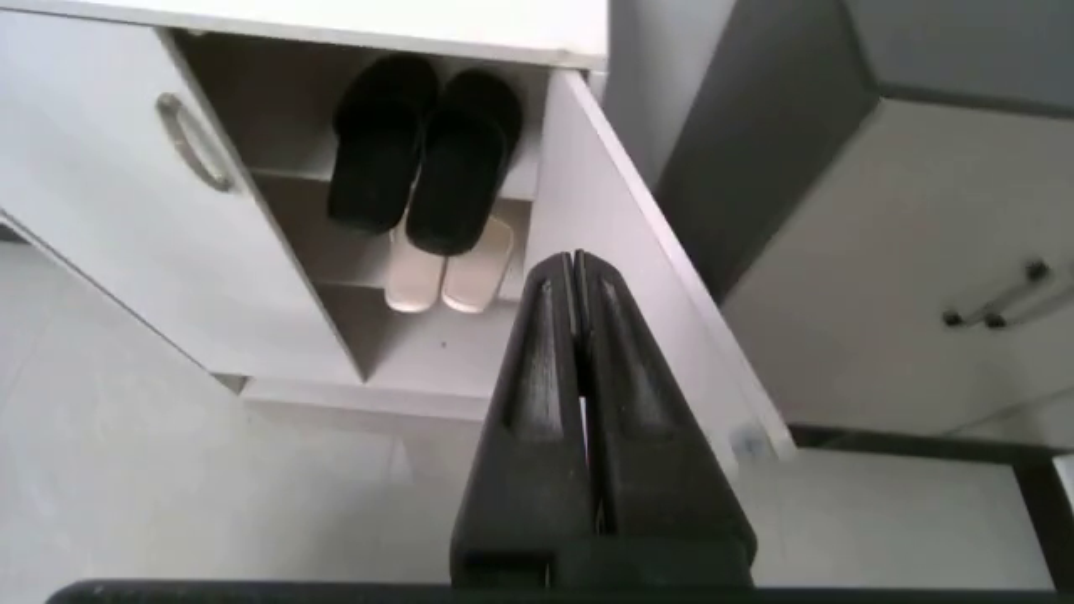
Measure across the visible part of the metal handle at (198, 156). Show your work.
Physical size ≈ 9.4 cm
Edges: (159, 96), (220, 190)
Apparent size = √((220 - 159)² + (190 - 96)²) = 112 px
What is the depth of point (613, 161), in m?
0.332
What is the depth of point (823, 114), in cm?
44.3
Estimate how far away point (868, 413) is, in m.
0.939
